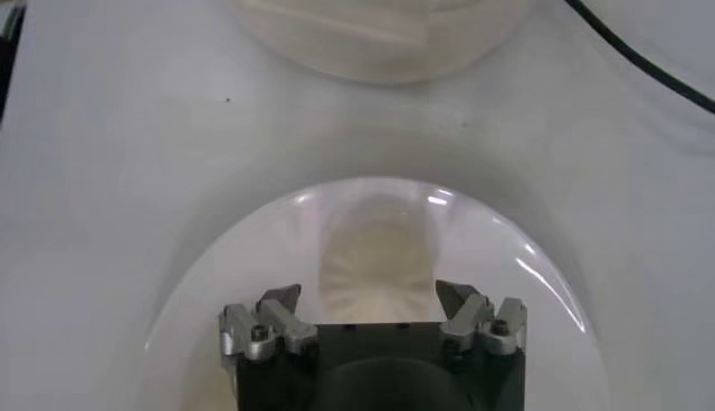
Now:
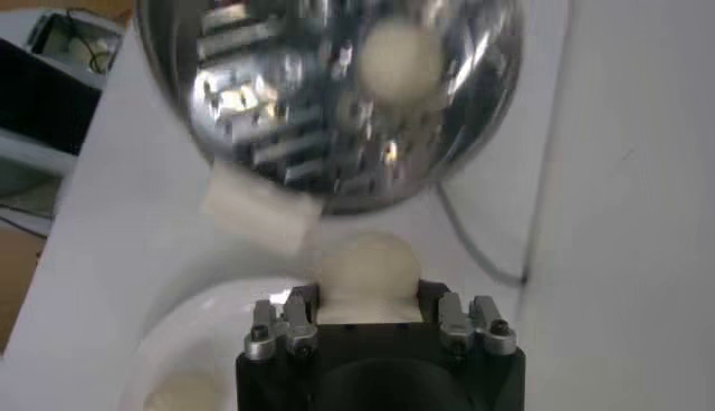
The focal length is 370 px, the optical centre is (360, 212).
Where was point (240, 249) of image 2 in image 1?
[287, 155]
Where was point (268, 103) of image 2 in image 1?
out of view
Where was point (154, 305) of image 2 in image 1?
[170, 262]
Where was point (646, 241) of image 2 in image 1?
out of view
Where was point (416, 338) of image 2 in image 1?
on the gripper
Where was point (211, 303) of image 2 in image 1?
[258, 238]
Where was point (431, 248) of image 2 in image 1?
[579, 107]
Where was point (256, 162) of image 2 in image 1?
out of view
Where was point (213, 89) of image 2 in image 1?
out of view
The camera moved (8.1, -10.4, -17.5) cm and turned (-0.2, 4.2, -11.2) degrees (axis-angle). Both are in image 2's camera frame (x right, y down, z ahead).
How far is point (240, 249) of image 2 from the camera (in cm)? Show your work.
Match in image 1: (287, 155)
Lens distortion: small
With the camera's turn undone = (287, 155) rotated by (0.2, -4.2, 11.2) degrees = (271, 137)
Shift in y = 137 - 249 = -112 px
Pixels from centre = 137 - 212 = -75 px
Depth = (focal length * move down - pixels from centre * move ahead) / shift = (370 * (-10.4) - (-75) * (-17.5)) / (-112) = (-3848 - 1312.5) / (-112) = -5160.5 / (-112) = 46.1 cm
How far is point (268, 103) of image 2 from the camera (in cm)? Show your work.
Match in image 1: out of view, so can't triangulate
Depth ~ 32.9 cm
